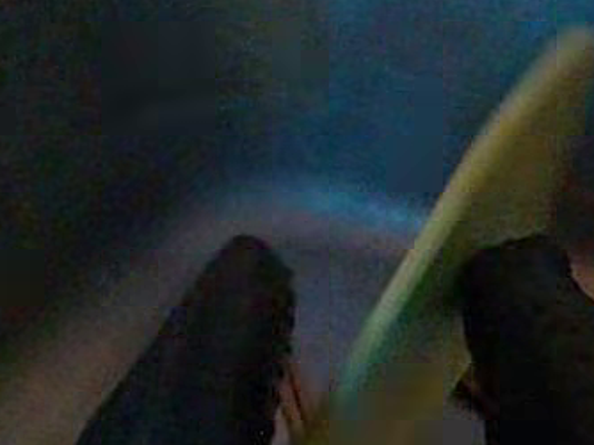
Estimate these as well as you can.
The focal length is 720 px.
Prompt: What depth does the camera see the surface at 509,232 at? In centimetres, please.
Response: 10.0 centimetres

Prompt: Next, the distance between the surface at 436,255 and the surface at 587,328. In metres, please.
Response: 0.025 metres

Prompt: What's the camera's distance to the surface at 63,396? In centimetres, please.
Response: 32.8 centimetres

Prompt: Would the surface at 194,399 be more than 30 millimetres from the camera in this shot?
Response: yes

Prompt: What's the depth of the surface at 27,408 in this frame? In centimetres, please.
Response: 31.9 centimetres

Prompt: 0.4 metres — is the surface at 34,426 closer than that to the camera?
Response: yes

